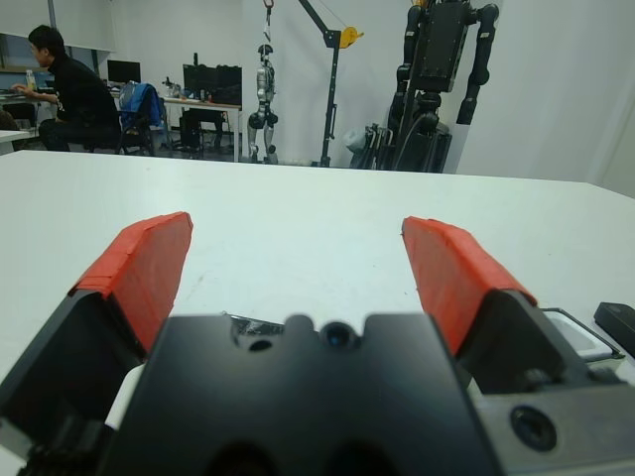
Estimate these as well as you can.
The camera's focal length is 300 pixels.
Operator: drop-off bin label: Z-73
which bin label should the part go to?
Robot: The part should go to the bin labelled Z-73.
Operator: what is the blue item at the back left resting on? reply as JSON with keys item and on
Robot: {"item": "blue item", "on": "chair"}
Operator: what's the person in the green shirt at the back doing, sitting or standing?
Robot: Sitting, but the top is black.
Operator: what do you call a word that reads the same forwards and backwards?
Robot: It's called a palindrome.
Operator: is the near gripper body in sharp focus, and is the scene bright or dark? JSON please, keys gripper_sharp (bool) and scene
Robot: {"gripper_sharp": false, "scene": "bright"}
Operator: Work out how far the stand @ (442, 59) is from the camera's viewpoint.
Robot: 1.57 m.
